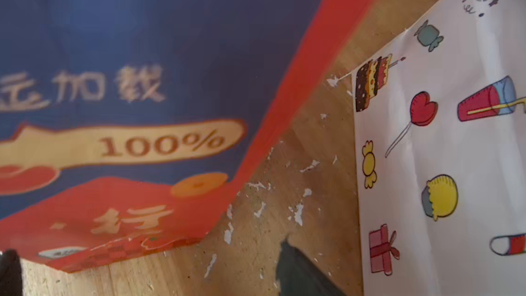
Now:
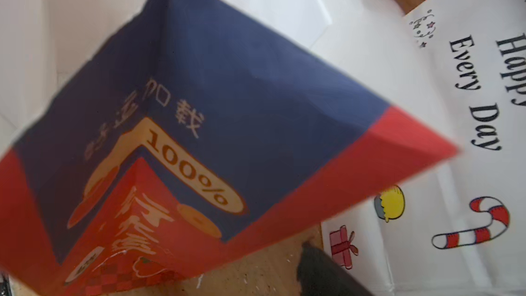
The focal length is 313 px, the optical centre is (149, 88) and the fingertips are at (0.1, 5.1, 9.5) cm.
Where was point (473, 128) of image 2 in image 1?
out of view
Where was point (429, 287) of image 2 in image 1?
out of view
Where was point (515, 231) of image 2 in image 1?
out of view
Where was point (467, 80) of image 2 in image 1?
out of view
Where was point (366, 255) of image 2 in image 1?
[409, 259]
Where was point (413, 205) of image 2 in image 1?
[468, 199]
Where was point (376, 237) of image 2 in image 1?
[421, 238]
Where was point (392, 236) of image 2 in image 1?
[441, 238]
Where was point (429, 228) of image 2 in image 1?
[488, 228]
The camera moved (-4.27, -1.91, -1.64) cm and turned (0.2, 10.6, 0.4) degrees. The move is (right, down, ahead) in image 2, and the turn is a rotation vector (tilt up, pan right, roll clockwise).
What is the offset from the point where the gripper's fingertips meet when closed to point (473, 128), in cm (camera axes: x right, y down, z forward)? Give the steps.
Same point in image 1: out of view, so can't triangulate
Depth: about 19.7 cm
Right of the camera = (x - centre x) * depth / focal length = (473 - 149) * 19.7 / 313 = 20.4 cm
Down from the camera = (y - centre y) * depth / focal length = (128 - 88) * 19.7 / 313 = 2.5 cm
From the fingertips = (right, down, depth) - fingertips = (20.4, 2.5, 19.7) - (0.1, 5.1, 9.5) = (20.3, -2.6, 10.2) cm
Between the fingers? no
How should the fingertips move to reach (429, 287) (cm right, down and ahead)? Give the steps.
Same point in image 1: out of view, so can't triangulate
Depth: about 19.7 cm
Right of the camera: about 17.7 cm
Down from the camera: about 11.7 cm
From the fingertips = (right, down, depth) - fingertips = (17.7, 11.7, 19.7) - (0.1, 5.1, 9.5) = (17.6, 6.6, 10.2) cm
Between the fingers? no
